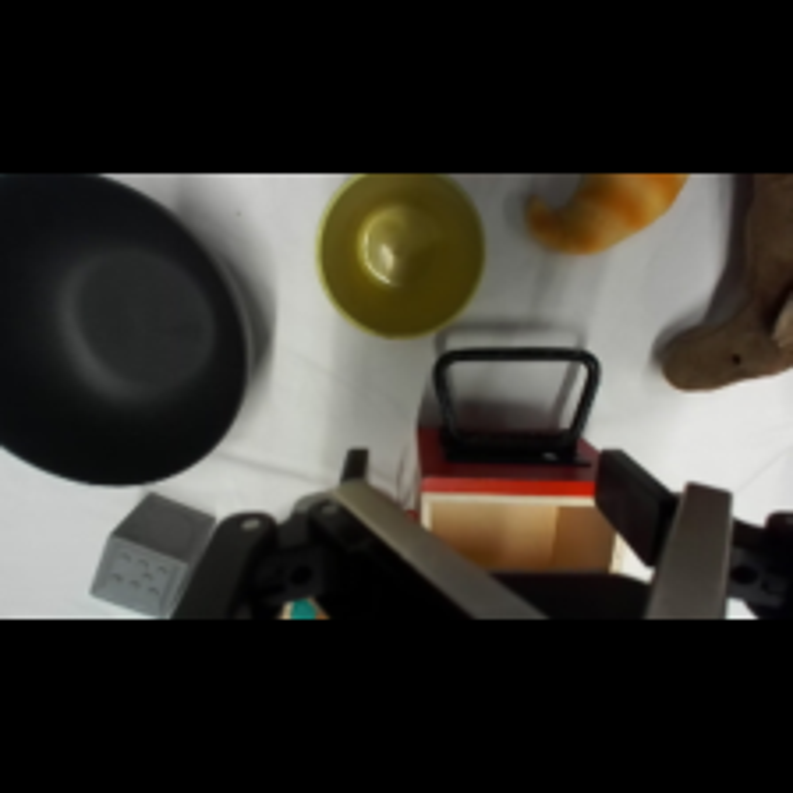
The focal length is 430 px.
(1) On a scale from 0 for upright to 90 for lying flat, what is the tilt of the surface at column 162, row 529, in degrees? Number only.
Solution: 2
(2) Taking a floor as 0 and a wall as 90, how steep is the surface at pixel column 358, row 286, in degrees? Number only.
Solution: 79
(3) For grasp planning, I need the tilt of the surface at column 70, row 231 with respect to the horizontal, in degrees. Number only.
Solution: 47
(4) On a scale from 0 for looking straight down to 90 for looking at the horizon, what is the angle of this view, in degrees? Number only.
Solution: 19
